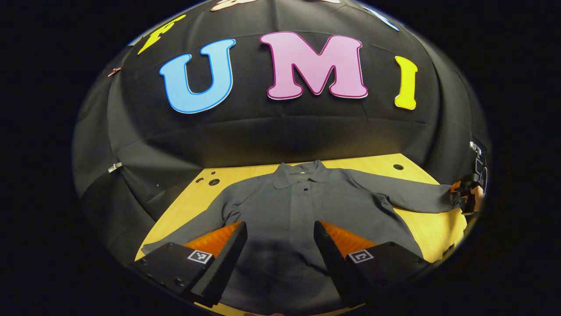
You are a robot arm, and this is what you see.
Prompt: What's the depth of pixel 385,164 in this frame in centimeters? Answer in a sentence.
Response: Pixel 385,164 sits 51.2cm from the camera.

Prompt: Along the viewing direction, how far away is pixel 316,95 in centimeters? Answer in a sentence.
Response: Pixel 316,95 is at a depth of 41.2cm.

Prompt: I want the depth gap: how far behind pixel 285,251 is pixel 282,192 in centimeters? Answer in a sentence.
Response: The front-to-back separation from pixel 285,251 back to pixel 282,192 is 20.7cm.

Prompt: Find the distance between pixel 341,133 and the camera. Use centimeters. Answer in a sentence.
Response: By my estimate, pixel 341,133 is 50.4cm from the camera.

